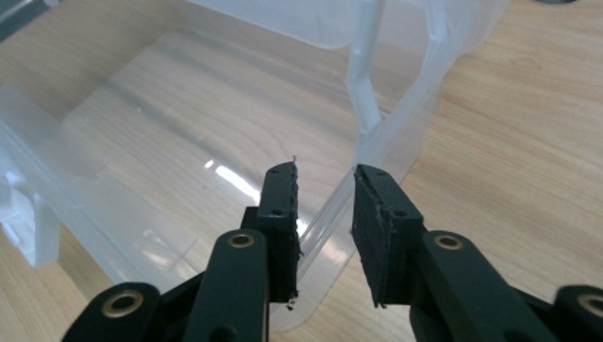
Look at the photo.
Please tell me the depth of the surface at [151, 126] as seen from the camera. (Unit: centimeters) Answer in a sentence.
Measured from the camera, the surface at [151, 126] is 28.2 centimeters away.
what's the real distance the surface at [591, 63] to the surface at [232, 116]
(Unit: centimeters) Answer in a sentence.
The Euclidean distance from the surface at [591, 63] to the surface at [232, 116] measures 27.5 centimeters.
I want to know how far the surface at [238, 212] is from the camera. (Unit: centimeters) Answer in a sentence.
The camera is separated from the surface at [238, 212] by 22.3 centimeters.
